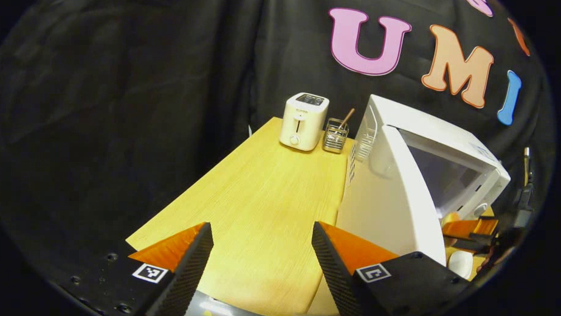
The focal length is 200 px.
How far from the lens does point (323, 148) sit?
67.0cm

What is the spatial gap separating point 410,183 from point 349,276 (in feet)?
0.464

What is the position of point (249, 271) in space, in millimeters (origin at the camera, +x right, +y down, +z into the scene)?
(-46, 216, 269)

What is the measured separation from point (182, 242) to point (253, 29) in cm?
85.4

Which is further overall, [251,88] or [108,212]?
[251,88]

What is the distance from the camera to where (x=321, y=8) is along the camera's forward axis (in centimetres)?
55.4

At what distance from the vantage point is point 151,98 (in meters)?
0.377

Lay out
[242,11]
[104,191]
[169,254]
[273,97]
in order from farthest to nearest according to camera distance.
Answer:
[273,97] > [242,11] > [104,191] > [169,254]

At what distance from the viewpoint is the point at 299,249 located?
1.068ft

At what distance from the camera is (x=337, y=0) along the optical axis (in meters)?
0.502

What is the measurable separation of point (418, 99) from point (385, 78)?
16.6 cm

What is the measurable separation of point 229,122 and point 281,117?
0.238 metres

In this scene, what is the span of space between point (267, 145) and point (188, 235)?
0.532 metres

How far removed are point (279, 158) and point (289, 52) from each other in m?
0.521

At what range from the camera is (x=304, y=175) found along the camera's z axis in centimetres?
52.7

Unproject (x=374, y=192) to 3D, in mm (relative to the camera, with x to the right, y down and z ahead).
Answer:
(135, 58, 254)

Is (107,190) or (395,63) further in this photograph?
(395,63)

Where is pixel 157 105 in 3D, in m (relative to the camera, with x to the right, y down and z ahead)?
(-0.309, -0.146, 0.400)

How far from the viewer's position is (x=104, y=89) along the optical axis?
0.250 m

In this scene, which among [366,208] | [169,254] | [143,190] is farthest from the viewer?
[143,190]

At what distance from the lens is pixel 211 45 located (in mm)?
475

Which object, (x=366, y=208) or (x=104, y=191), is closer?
(x=366, y=208)

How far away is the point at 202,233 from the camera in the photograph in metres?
0.119
